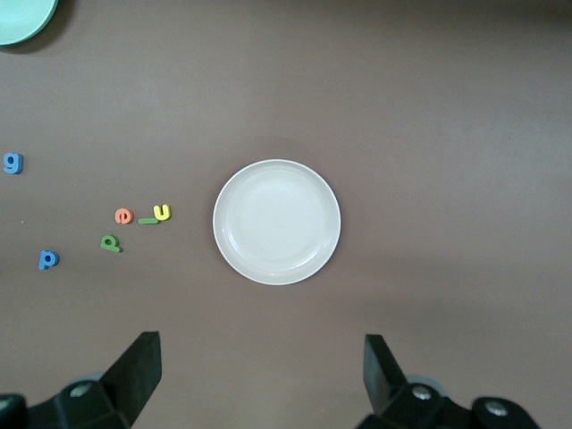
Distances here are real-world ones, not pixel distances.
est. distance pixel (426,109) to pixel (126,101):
18.5 inches
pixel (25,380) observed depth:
24.1 inches
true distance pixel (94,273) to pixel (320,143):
17.2 inches
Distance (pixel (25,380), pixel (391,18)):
34.1 inches
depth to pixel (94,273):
22.9 inches
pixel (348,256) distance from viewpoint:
22.5 inches
